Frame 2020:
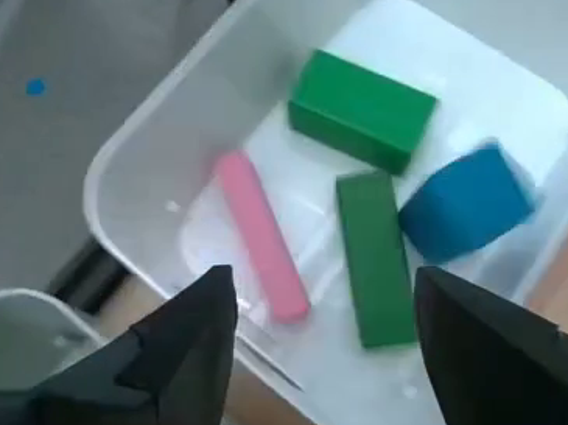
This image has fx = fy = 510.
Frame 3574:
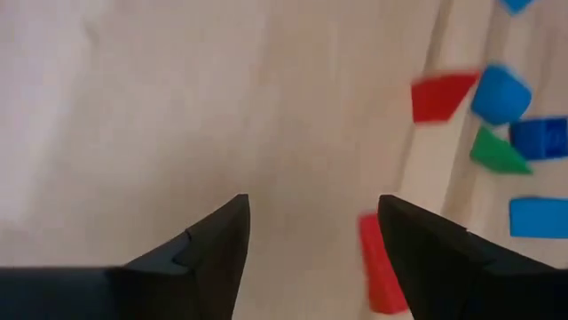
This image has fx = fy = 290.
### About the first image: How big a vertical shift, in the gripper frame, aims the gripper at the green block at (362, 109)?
Up 23 millimetres

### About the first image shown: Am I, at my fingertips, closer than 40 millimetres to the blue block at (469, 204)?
No

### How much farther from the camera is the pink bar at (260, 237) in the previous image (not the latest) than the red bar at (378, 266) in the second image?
30 millimetres

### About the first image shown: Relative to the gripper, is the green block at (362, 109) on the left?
No

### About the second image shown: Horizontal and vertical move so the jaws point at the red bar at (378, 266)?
Right 49 millimetres and down 69 millimetres

